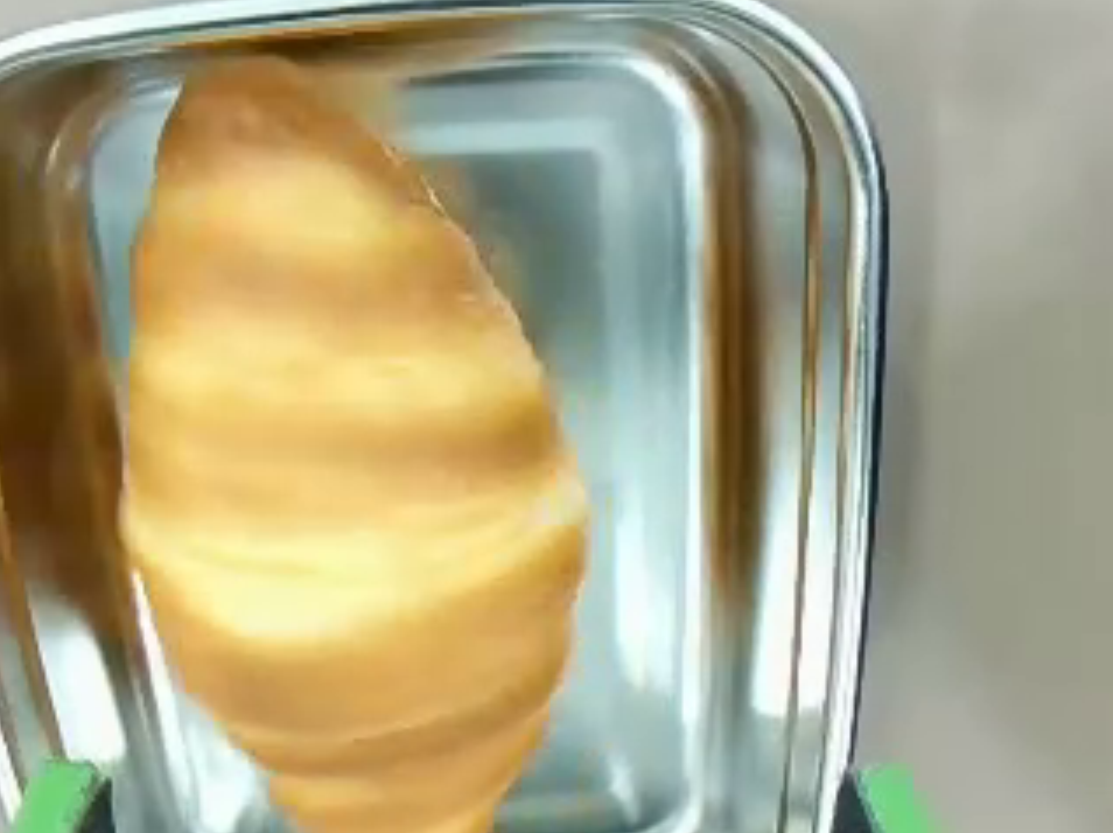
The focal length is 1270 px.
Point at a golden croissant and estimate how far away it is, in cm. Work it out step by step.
Pixel: (351, 526)
Endpoints: (127, 564), (552, 391)
Size in pixels = sqrt((552 - 127)^2 + (564 - 391)^2) = 459 px
True size ≈ 6.5 cm
Depth = focal length * true size / size in pixels = 1270 * 6.5 / 459 = 18.0 cm
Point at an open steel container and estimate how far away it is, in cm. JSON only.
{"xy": [782, 271], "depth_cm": 17.8}
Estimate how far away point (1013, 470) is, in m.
0.222
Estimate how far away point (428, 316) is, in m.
0.168
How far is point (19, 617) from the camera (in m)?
0.181
